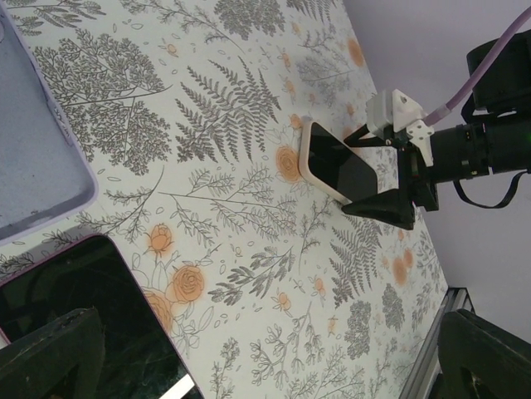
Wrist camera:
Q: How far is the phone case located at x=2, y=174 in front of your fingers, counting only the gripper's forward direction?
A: 4.4 inches
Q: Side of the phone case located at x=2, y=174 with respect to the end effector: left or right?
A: left
